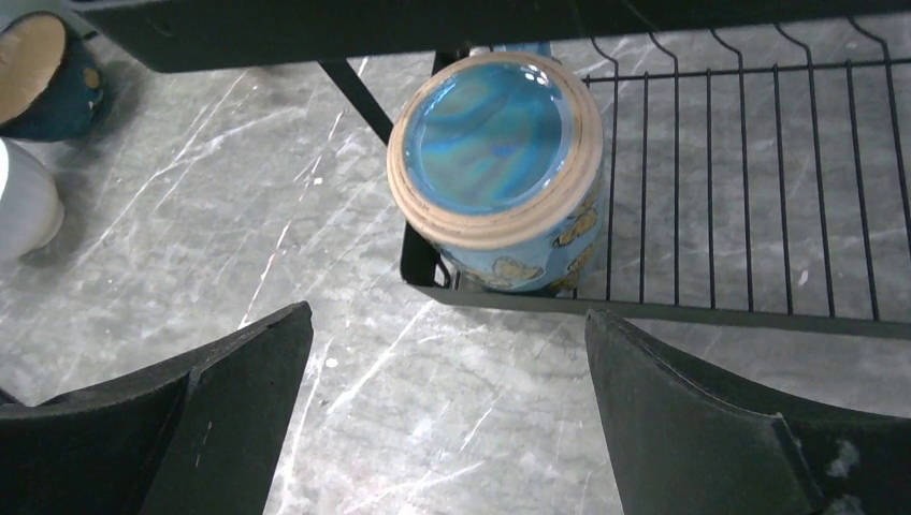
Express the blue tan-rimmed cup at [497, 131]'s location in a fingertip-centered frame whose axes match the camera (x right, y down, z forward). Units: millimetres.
(18, -65, 24)

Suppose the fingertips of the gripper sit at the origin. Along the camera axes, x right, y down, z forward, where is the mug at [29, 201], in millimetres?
(-360, -64, 239)

